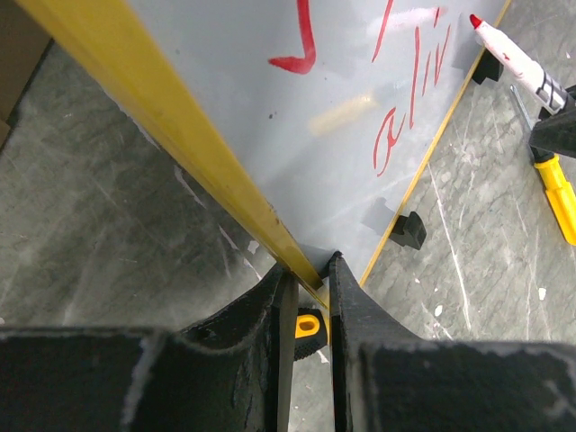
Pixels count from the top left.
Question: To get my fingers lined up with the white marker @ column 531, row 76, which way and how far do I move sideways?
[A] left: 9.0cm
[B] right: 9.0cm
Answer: B

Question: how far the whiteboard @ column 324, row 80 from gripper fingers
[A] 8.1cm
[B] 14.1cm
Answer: A

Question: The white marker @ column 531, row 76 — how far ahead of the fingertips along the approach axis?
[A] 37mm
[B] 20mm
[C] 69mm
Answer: C

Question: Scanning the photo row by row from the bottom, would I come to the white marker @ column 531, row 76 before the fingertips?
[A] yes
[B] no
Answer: B

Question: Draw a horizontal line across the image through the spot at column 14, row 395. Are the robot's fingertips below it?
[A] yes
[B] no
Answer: B

